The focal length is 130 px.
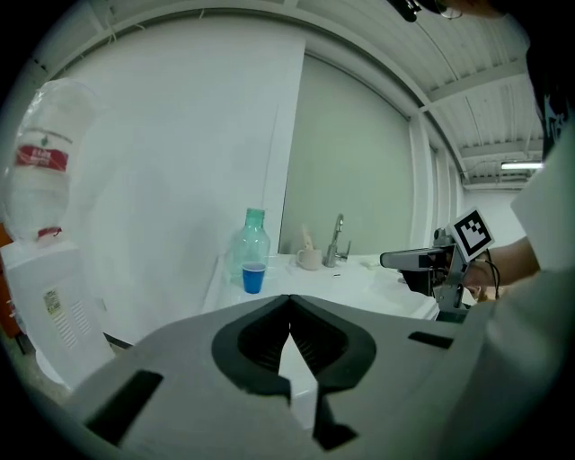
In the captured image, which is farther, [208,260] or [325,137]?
[325,137]

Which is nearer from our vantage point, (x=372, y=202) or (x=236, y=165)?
(x=236, y=165)

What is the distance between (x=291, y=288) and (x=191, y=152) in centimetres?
68.5

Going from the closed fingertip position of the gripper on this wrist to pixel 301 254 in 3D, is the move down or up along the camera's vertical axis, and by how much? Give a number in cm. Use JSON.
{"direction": "down", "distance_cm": 6.4}

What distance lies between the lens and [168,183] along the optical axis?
0.457 metres

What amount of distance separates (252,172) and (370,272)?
76.7 cm

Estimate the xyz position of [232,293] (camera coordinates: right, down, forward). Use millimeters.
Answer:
(-154, 182, 340)

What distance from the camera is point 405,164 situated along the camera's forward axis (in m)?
1.126

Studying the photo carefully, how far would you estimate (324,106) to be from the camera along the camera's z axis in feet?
2.578

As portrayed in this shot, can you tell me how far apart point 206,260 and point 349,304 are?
0.579 meters

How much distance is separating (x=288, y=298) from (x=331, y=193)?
0.841 metres

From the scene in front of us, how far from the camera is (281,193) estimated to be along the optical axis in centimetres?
60.2

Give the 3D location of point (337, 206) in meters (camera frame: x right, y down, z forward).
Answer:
(0.327, -0.145, 0.858)

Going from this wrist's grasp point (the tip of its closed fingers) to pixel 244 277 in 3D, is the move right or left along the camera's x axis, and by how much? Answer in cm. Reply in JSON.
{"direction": "left", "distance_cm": 12.8}

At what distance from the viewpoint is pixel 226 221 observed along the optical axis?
0.547 meters

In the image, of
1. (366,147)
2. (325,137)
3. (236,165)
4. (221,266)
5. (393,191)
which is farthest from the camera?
(393,191)

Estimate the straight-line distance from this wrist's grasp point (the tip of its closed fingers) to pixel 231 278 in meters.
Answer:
0.386

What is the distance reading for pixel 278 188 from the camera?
59.5 centimetres

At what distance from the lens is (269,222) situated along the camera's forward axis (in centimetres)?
59.7

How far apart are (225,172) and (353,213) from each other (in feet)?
2.741

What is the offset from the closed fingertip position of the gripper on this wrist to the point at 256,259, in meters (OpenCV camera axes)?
(-0.114, 0.052, 0.337)

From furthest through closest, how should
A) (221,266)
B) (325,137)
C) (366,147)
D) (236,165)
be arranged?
(366,147) → (325,137) → (236,165) → (221,266)

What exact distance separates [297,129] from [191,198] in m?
0.722

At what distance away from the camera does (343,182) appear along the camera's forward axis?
2.826ft

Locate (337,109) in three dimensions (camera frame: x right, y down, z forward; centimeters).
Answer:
(38.5, -92.7, 81.8)

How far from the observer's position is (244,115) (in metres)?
0.517
